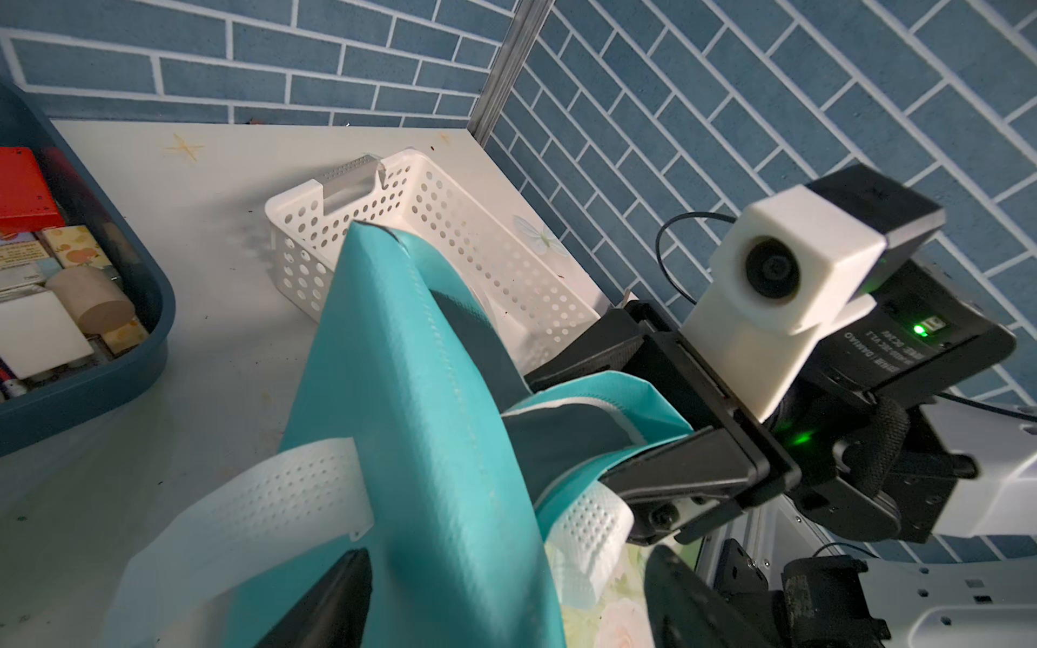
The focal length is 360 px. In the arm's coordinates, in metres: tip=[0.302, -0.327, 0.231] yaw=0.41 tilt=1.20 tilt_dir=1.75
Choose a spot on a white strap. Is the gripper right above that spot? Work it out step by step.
White strap: at (581, 565)
Going straight down, the gripper lands at: (340, 614)
Error right in the image ≈ 0.022 m
Error up in the image ≈ -0.002 m
Image right, in the arm's axes = (cos(yaw), sin(yaw)) = (cos(0.41), sin(0.41)) = (0.917, 0.399)
Image up, in the arm's axes = (-sin(yaw), cos(yaw)) = (-0.399, 0.917)
Move = error right × image right + error up × image up = 0.022 × (0.917, 0.399) + (-0.002) × (-0.399, 0.917) = (0.021, 0.007) m
New position = tip + move = (0.302, -0.327) + (0.021, 0.007) = (0.323, -0.320) m
Distance to move = √(0.021² + 0.007²) = 0.022 m
Lined up (within 0.02 m)? 0.022 ≥ 0.02, so no
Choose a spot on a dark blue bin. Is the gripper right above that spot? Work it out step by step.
Dark blue bin: at (81, 397)
Going straight down, the gripper lands at: (340, 614)
Error right in the image ≈ -0.169 m
Error up in the image ≈ 0.086 m
Image right, in the arm's axes = (cos(yaw), sin(yaw)) = (cos(0.41), sin(0.41)) = (0.917, 0.399)
Image up, in the arm's axes = (-sin(yaw), cos(yaw)) = (-0.399, 0.917)
Move = error right × image right + error up × image up = -0.169 × (0.917, 0.399) + 0.086 × (-0.399, 0.917) = (-0.189, 0.011) m
New position = tip + move = (0.302, -0.327) + (-0.189, 0.011) = (0.113, -0.316) m
Distance to move = √((-0.189)² + 0.011²) = 0.189 m
Lined up (within 0.02 m)? 0.189 ≥ 0.02, so no
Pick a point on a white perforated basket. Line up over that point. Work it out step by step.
White perforated basket: at (505, 255)
Going straight down, the gripper lands at: (340, 614)
Error right in the image ≈ 0.091 m
Error up in the image ≈ 0.341 m
Image right, in the arm's axes = (cos(yaw), sin(yaw)) = (cos(0.41), sin(0.41)) = (0.917, 0.399)
Image up, in the arm's axes = (-sin(yaw), cos(yaw)) = (-0.399, 0.917)
Move = error right × image right + error up × image up = 0.091 × (0.917, 0.399) + 0.341 × (-0.399, 0.917) = (-0.053, 0.349) m
New position = tip + move = (0.302, -0.327) + (-0.053, 0.349) = (0.249, 0.022) m
Distance to move = √((-0.053)² + 0.349²) = 0.353 m
Lined up before the move (within 0.02 m)? 0.353 ≥ 0.02, so no
